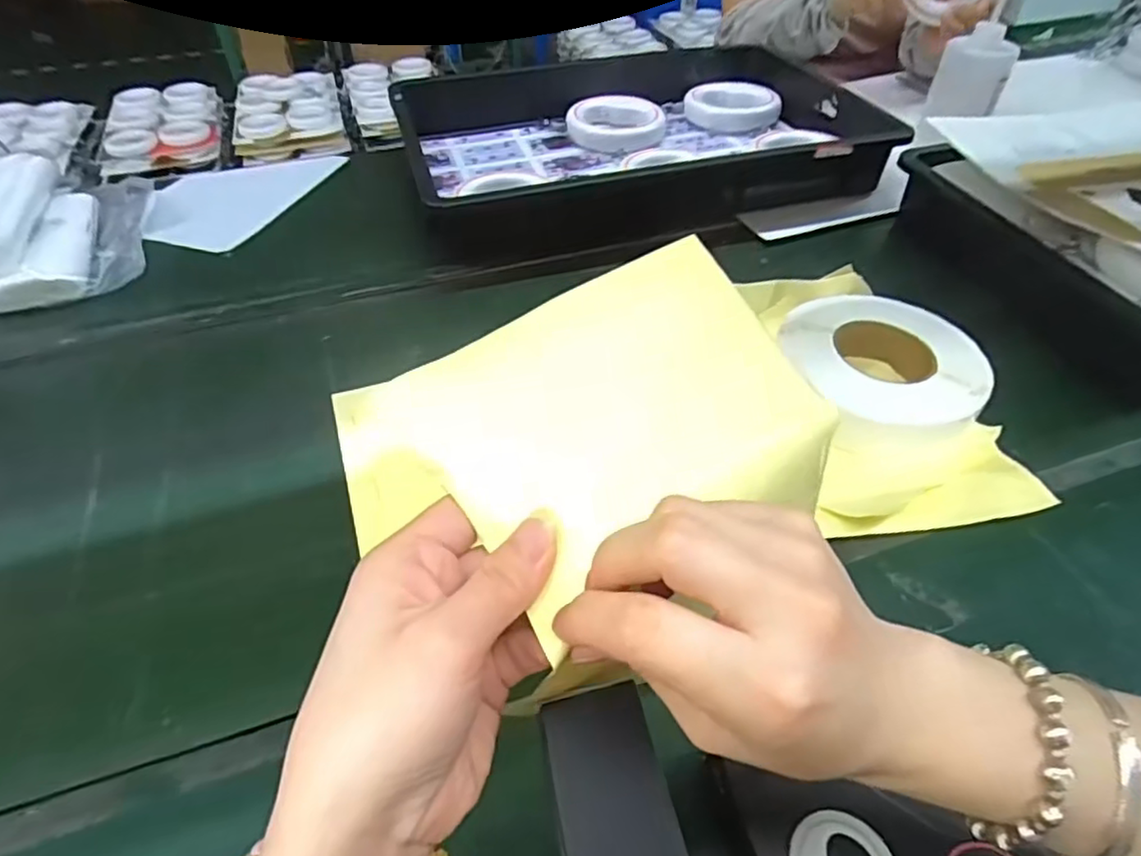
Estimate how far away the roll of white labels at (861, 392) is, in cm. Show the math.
Opposite edges: (777, 333), (994, 388)
Physical span ≈ 18.8 cm
Span in the image = √((994 - 777)² + (388 - 333)²) = 224 px
Focal length ≈ 660 px
Distance from the camera = focal length × physical span / span in the image = 660 × 18.8 / 224 = 55.4 cm
